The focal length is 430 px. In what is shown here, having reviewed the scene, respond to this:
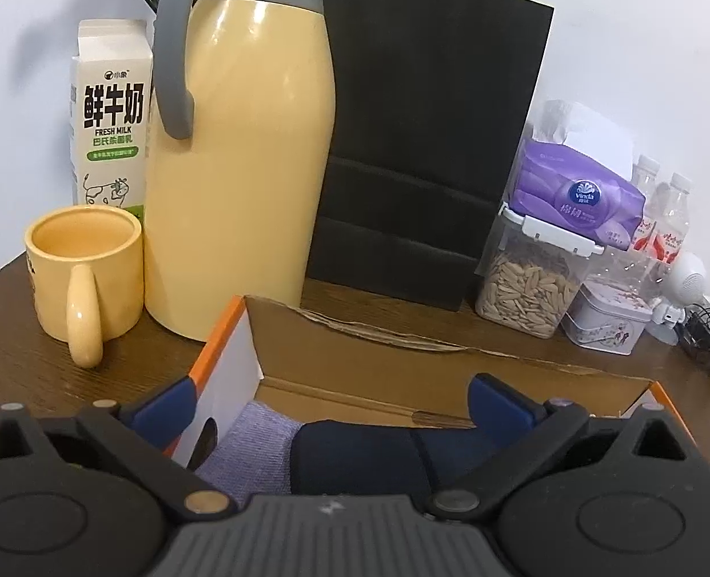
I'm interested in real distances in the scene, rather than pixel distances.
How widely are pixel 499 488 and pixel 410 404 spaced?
23.9 centimetres

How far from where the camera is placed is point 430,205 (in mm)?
405

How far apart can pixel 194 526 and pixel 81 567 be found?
0.061 ft

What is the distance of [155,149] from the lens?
10.05 inches

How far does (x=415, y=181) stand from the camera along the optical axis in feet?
1.302

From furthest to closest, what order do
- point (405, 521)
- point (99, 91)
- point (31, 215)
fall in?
point (31, 215)
point (99, 91)
point (405, 521)

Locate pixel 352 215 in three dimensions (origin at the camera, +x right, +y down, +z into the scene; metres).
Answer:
(-0.002, -0.072, 0.418)

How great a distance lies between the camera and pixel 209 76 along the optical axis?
22.1cm

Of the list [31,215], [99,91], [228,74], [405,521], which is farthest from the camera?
[31,215]

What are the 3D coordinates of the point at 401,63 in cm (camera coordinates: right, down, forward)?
(4.4, -20.3, 34.8)

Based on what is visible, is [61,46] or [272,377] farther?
[61,46]

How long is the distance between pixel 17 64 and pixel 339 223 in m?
0.572

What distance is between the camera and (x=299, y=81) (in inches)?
9.83

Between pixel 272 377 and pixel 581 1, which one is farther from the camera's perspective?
pixel 581 1

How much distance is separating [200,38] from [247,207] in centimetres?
11.6

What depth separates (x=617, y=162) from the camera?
386 mm

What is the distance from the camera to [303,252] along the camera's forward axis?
1.104 feet

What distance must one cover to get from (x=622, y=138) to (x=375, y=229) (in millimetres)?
309

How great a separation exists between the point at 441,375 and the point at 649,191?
42.2 cm

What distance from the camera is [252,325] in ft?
0.885

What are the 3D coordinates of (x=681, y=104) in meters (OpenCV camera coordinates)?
(0.450, -0.242, 0.414)

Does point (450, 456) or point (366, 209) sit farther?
point (366, 209)

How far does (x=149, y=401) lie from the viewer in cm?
10.5
